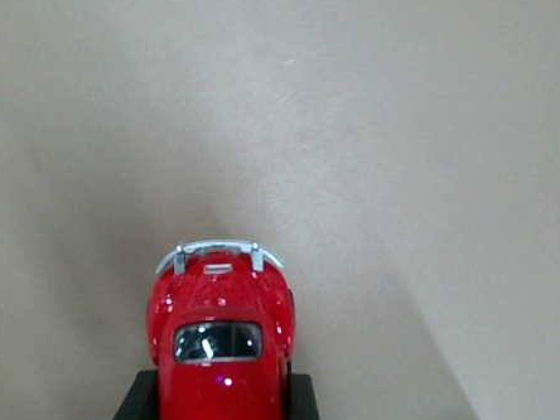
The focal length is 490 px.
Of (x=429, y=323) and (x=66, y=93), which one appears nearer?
(x=66, y=93)

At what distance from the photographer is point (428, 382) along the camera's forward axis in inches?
10.76

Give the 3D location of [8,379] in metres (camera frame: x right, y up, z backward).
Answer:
(-0.143, -0.089, -0.247)

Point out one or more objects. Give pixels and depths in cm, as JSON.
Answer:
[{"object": "toy", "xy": [220, 406], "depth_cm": 13.0}]

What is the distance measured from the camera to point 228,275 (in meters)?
0.152

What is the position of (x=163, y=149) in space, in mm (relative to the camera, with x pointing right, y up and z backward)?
(-59, 31, -246)

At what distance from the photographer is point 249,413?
0.130 metres

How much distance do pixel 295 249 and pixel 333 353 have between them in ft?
0.203

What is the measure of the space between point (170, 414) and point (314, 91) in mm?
175

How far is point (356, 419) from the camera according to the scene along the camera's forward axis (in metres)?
0.270

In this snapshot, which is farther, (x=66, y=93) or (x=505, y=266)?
(x=505, y=266)

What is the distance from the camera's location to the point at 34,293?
9.65 inches

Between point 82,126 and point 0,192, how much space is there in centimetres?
5.3

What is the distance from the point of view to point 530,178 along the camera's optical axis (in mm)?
269

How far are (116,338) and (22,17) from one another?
168 mm

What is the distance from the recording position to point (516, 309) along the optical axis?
275 mm

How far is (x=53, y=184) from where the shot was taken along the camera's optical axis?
0.793 feet
